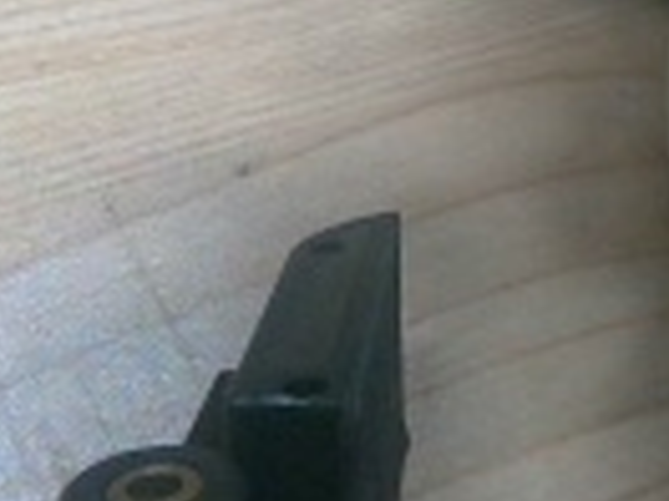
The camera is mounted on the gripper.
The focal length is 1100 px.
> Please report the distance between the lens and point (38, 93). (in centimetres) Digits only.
12.8
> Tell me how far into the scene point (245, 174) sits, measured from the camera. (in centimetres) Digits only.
12.5
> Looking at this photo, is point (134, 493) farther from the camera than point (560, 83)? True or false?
false
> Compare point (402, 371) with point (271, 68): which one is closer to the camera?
point (402, 371)
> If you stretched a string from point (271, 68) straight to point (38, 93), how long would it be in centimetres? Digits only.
2.6
